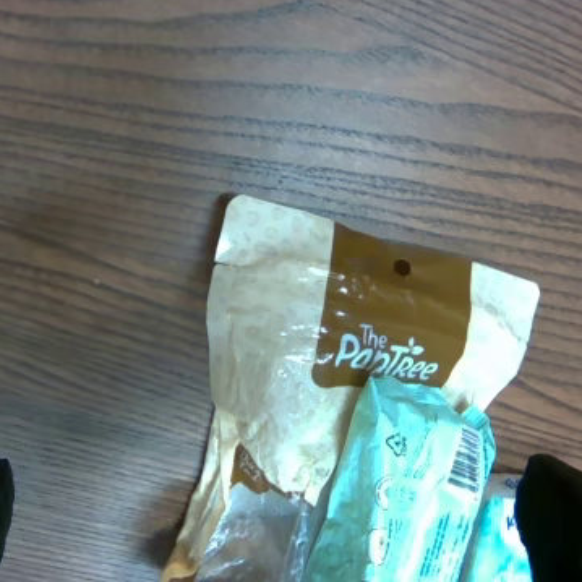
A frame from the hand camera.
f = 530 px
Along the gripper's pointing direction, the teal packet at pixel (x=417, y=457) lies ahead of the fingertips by 8.2 centimetres.
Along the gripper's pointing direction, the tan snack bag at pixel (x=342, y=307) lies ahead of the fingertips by 10.7 centimetres.
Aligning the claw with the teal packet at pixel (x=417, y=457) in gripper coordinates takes 6.1 centimetres to the right and 7.3 centimetres down.
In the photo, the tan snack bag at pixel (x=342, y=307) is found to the right of the gripper.
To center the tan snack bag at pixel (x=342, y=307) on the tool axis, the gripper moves 3.2 centimetres to the right and 2.1 centimetres down.
